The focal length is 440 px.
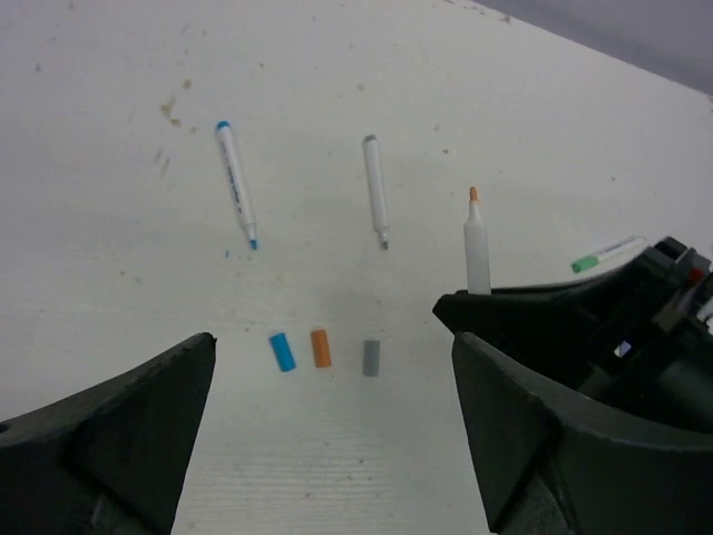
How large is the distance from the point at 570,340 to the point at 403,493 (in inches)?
9.50

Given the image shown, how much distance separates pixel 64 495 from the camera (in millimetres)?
71

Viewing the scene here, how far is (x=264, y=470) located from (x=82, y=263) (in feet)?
0.676

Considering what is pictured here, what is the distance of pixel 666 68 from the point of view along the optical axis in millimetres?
636

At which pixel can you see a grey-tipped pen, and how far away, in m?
(378, 205), 0.410 m

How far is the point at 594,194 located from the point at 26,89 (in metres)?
0.576

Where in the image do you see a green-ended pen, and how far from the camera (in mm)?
[607, 252], 516 mm

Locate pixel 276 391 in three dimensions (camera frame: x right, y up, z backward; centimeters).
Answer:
(-6.9, -9.7, -34.7)

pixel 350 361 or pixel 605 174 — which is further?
pixel 605 174

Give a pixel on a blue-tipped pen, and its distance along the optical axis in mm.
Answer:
[236, 184], 359 mm

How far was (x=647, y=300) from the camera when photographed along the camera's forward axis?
0.547 ft

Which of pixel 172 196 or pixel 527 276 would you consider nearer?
pixel 172 196

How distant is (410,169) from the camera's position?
43.5 cm

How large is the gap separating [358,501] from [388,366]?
4.41 inches

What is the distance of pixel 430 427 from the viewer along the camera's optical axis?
1.279 ft

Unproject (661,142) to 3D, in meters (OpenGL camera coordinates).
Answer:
(0.415, 0.179, -0.599)

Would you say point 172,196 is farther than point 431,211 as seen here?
No

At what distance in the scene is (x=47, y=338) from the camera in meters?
0.299

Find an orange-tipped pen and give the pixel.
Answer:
(478, 239)

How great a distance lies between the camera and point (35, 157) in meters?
0.317

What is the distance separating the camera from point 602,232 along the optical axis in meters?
0.520
